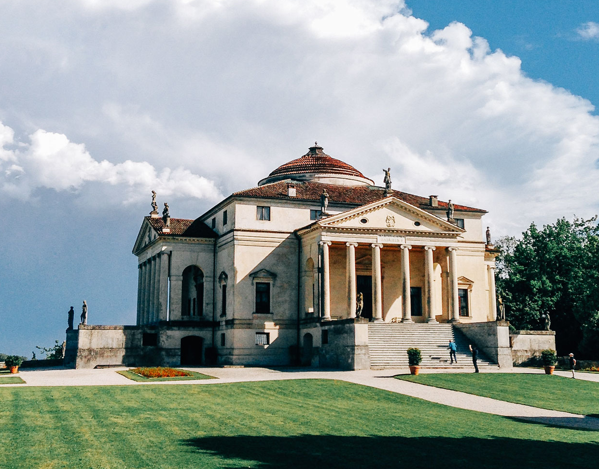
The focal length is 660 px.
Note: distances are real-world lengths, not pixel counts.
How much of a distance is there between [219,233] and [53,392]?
29.4 meters

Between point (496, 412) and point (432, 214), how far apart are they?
94.5 ft

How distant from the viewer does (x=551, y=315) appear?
69.2 metres

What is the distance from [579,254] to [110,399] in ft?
183

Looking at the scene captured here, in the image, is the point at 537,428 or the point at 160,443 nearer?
the point at 160,443

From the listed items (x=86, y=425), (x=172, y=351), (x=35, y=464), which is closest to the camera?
(x=35, y=464)

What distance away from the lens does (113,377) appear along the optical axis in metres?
36.9

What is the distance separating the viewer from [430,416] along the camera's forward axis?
22.4 m

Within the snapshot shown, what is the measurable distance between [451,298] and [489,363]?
8.17 meters

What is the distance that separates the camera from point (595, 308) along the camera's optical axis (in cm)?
5801

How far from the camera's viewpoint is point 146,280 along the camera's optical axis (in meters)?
61.5

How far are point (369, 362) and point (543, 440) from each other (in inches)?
934

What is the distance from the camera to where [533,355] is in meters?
47.3

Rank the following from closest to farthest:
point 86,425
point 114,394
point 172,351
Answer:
point 86,425 → point 114,394 → point 172,351

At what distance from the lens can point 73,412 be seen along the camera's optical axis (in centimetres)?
2147

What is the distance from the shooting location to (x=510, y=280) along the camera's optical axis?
6949 centimetres

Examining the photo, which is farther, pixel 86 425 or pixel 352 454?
pixel 86 425

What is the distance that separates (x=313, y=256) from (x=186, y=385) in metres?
22.1

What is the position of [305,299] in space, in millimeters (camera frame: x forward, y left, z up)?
(52019, -495, -5132)

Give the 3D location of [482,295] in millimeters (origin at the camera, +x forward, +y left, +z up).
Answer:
(57697, -15983, -5316)

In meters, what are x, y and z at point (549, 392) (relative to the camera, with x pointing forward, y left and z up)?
(31.37, -11.89, -7.50)

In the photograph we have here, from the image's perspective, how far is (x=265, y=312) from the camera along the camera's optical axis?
171 feet

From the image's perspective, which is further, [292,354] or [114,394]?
[292,354]
